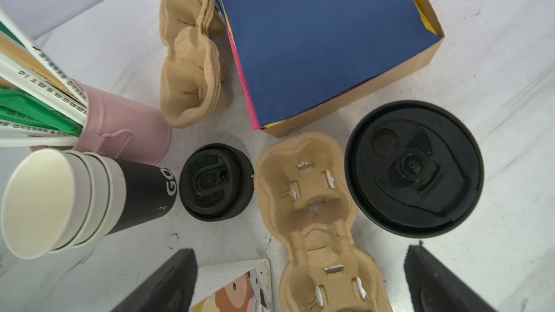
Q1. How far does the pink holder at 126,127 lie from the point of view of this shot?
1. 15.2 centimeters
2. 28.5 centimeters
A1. 2

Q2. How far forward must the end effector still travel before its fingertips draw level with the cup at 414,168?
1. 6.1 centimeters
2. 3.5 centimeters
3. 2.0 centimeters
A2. 1

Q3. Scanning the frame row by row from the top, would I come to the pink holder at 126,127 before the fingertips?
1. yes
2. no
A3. 1

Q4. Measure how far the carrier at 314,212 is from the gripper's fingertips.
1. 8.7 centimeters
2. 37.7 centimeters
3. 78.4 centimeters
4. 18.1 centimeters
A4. 4

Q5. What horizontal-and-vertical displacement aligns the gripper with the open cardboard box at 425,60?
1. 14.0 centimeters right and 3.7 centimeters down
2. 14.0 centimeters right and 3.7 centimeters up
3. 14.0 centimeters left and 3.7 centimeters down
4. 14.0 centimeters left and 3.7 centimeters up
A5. 2

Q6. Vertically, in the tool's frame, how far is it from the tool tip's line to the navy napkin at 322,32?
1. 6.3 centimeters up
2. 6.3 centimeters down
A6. 1

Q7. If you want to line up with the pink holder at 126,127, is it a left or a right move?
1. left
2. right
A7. 1

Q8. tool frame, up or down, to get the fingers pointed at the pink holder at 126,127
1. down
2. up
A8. 1

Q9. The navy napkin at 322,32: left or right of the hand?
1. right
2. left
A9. 1

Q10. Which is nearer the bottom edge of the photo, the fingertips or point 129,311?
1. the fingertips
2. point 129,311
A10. 2

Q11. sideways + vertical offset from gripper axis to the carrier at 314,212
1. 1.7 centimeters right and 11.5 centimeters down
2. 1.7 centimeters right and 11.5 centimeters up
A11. 1

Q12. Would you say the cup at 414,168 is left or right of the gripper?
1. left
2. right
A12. 2

